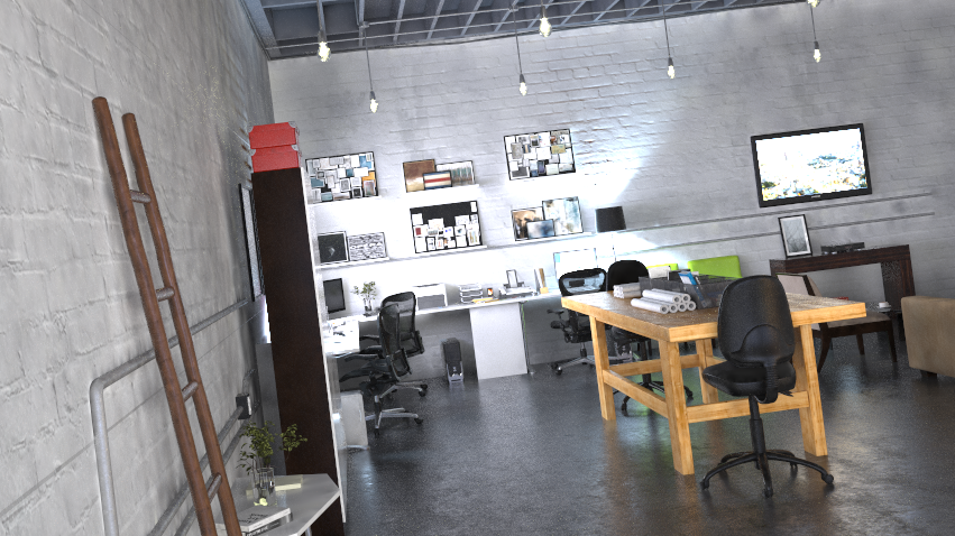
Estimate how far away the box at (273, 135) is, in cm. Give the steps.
Edges: (248, 137), (297, 132)
Real size ≈ 27.7 cm
Size in pixels = sqrt((297 - 248)^2 + (137 - 132)^2) = 49 px
Focal length ≈ 1000 px
Depth = focal length * real size / size in pixels = 1000 * 27.7 / 49 = 565.3 cm
